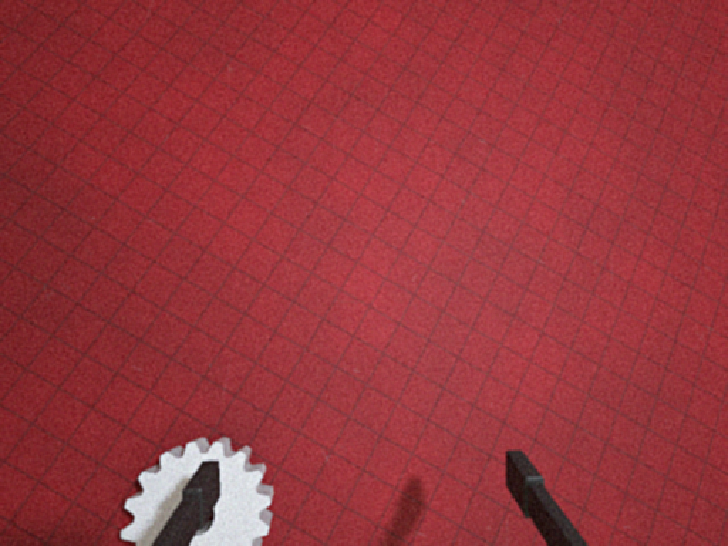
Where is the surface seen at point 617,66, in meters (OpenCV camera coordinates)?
(0.173, -0.141, 0.299)

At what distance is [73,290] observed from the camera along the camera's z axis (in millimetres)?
218

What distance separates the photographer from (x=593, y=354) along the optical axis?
0.802 feet

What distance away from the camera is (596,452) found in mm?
231

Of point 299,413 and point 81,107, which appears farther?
point 81,107

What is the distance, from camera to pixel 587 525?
22.1 cm

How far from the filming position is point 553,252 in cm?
25.7

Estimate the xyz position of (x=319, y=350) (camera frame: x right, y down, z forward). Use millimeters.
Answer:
(-23, 40, 226)

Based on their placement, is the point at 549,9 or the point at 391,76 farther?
the point at 549,9

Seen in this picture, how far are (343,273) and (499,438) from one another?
118mm

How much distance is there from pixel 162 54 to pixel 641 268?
31.1 centimetres

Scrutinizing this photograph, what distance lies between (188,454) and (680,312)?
10.87 inches

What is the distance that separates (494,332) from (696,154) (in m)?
0.19

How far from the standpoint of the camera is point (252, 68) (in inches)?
10.34

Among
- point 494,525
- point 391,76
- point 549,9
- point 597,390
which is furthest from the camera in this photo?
point 549,9

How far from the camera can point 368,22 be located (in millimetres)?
282

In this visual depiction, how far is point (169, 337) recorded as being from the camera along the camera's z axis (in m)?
0.22
